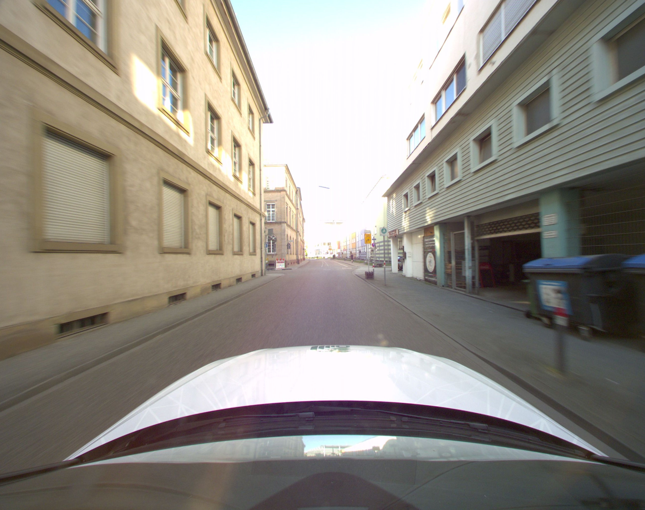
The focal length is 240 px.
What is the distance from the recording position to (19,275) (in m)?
3.85

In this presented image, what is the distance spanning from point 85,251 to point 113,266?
59 centimetres

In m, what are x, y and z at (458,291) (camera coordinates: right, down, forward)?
(5.58, 1.61, 10.27)

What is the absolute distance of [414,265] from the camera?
626 inches

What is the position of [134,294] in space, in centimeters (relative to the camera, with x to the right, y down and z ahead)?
(-482, 102, 603)

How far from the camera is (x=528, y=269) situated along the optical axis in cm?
522

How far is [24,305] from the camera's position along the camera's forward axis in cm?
390

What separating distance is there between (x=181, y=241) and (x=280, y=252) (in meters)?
23.7

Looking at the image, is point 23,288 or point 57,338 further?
point 57,338

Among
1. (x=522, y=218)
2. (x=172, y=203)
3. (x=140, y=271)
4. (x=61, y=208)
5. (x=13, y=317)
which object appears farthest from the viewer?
(x=172, y=203)

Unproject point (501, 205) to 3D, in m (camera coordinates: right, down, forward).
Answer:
(5.10, -1.39, 7.08)

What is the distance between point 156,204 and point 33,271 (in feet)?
10.7

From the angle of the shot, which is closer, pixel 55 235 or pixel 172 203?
pixel 55 235

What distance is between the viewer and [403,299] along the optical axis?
345 inches

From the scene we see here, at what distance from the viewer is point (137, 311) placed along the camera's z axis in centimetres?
609

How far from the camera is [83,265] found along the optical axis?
4.83 m

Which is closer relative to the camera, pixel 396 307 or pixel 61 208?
pixel 61 208

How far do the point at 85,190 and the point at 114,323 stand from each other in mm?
2919

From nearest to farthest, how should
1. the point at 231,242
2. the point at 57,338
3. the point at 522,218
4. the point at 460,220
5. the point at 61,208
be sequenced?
the point at 57,338
the point at 61,208
the point at 522,218
the point at 460,220
the point at 231,242

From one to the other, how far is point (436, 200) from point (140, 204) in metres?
11.1

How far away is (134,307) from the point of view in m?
5.96

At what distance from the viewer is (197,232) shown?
912 cm

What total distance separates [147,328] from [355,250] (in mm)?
60807
